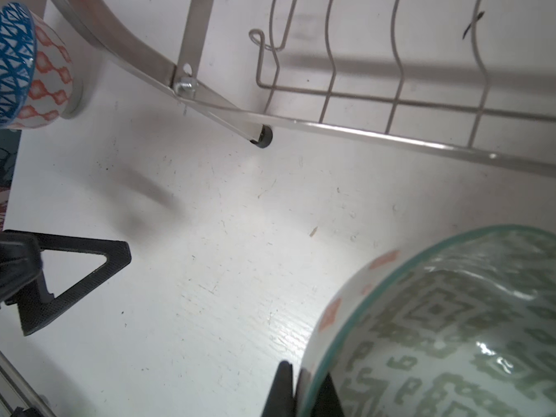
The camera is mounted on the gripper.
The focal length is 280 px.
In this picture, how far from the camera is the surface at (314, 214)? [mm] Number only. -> 191
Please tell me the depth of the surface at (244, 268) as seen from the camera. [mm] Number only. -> 218
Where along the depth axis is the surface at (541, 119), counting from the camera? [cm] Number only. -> 13.0
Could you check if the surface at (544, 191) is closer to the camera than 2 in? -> no
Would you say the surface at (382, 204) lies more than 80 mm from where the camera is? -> yes
